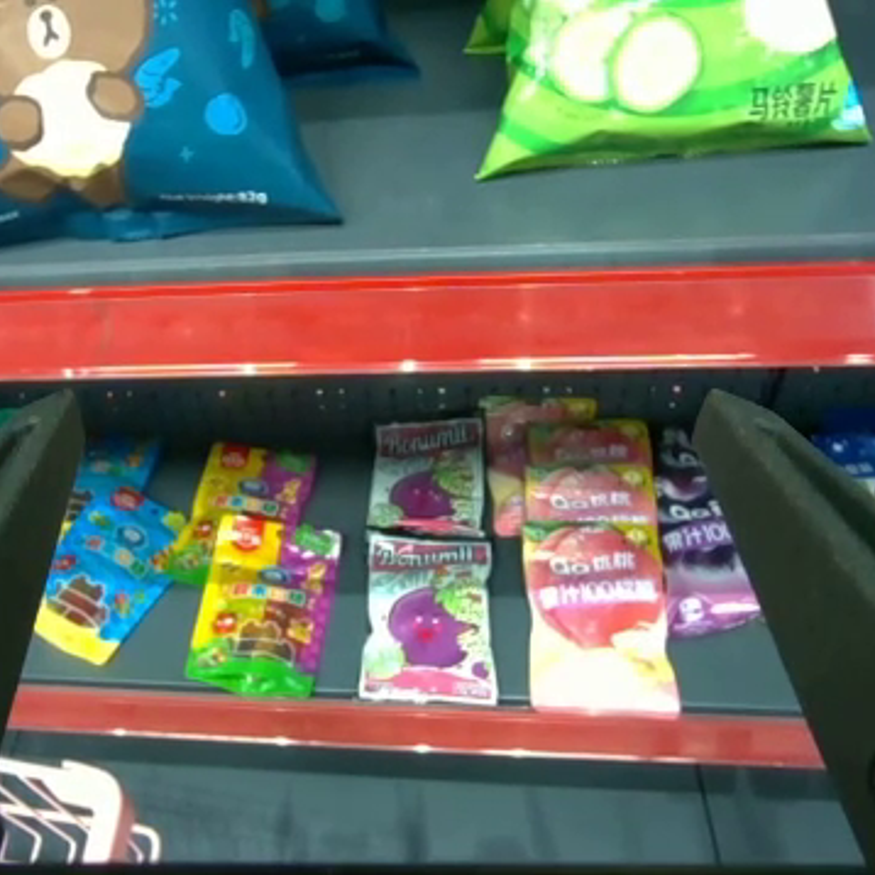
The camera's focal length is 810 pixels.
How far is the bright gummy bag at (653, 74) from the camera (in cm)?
33.2
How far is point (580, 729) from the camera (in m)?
0.625
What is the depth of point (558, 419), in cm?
78.3
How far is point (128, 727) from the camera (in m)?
0.685
